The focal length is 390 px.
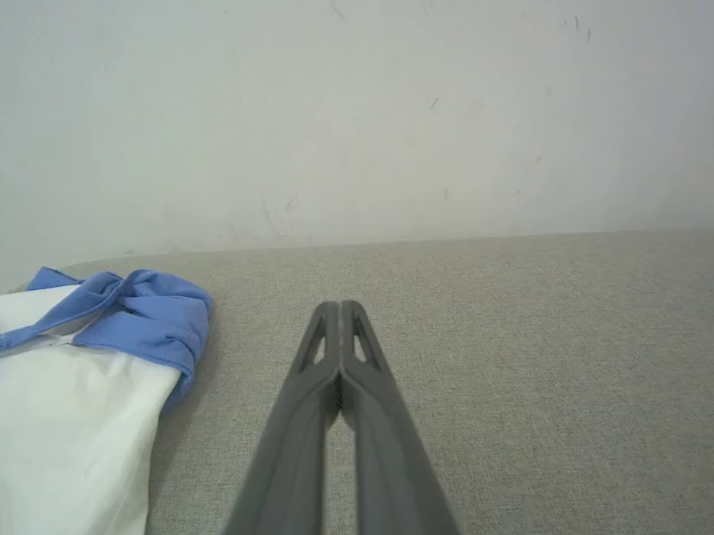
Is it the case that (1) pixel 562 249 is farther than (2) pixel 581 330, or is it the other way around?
(1) pixel 562 249

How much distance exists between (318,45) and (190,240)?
0.342 m

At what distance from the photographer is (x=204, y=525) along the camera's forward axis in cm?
19.5

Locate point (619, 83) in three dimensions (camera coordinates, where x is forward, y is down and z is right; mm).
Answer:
(477, -234, 332)

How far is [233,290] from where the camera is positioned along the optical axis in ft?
1.203

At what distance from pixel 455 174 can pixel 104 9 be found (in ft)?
1.544

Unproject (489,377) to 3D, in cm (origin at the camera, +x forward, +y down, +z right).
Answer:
(25.8, 7.3, 8.7)

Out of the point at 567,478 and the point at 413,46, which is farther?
the point at 413,46

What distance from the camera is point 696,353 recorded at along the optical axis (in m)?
0.267

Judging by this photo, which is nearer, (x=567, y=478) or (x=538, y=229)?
(x=567, y=478)

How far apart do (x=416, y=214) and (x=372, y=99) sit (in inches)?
7.07

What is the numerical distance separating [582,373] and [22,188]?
71.0 cm

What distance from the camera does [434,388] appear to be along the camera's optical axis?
0.830ft

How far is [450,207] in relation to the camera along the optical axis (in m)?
0.577

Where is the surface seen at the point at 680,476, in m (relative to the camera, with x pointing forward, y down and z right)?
(0.201, 0.111, 0.171)

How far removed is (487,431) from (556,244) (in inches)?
10.18

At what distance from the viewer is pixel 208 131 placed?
1.631 ft

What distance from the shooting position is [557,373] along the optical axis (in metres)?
0.259

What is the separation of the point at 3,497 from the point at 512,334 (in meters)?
0.327

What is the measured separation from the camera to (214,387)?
0.871 ft

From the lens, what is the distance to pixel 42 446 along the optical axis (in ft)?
0.685

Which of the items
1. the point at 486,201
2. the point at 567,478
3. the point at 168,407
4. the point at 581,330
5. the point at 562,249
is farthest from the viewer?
the point at 486,201

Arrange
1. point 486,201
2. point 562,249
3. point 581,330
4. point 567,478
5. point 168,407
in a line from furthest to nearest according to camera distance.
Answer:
point 486,201 → point 562,249 → point 581,330 → point 168,407 → point 567,478
